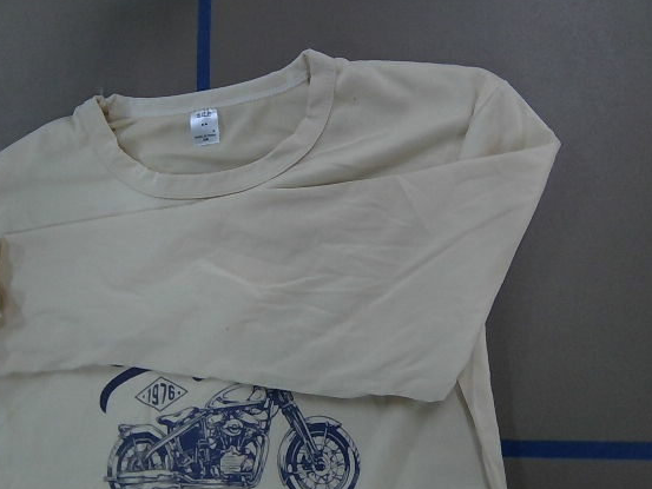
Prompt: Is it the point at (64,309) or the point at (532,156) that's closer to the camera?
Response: The point at (532,156) is nearer the lens.

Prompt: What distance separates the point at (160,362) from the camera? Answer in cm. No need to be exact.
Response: I'd estimate 37 centimetres.

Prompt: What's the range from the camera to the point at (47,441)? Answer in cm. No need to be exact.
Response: Maybe 39 centimetres.

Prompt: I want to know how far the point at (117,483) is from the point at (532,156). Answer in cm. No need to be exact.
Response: About 34 centimetres apart.

